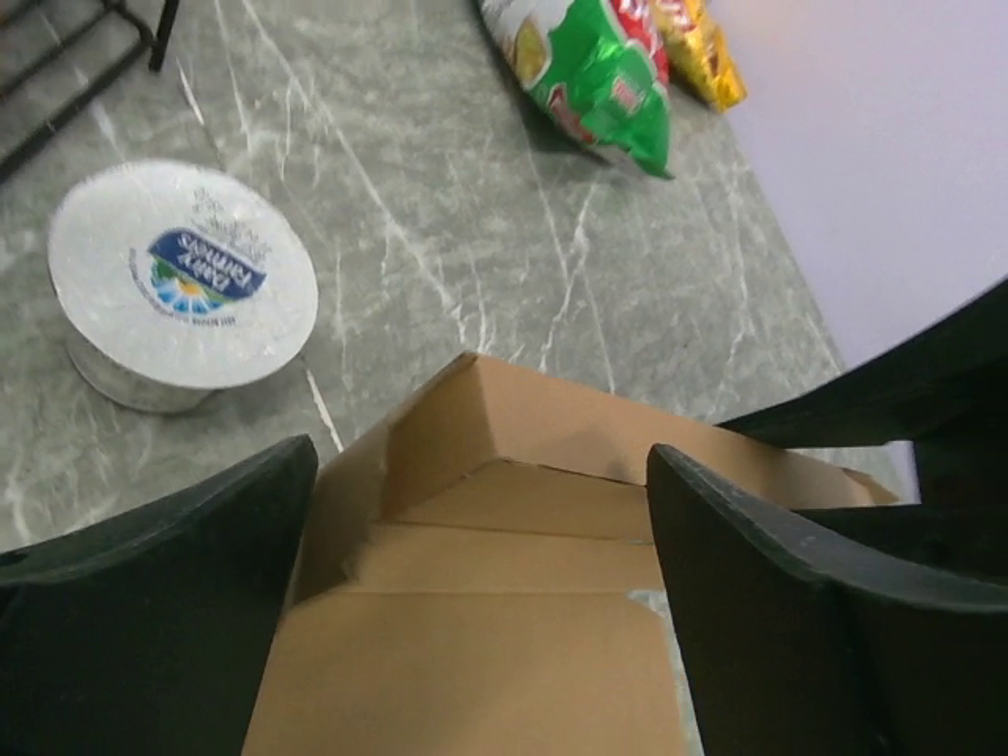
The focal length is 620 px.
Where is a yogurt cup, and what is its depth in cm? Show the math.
Pixel: (183, 276)
Edges: (128, 164), (224, 388)
Size in pixels = sqrt((224 - 128)**2 + (388 - 164)**2) = 244 px
Physical size ~ 7.2 cm
Depth = focal length * physical size / size in pixels = 620 * 7.2 / 244 = 18.3 cm
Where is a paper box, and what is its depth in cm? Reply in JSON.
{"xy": [484, 633], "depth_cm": 27.7}
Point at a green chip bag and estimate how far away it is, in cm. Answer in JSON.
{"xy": [589, 62], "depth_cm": 34.9}
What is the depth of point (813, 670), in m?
0.070
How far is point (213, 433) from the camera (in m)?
0.231
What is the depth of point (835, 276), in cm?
68.8
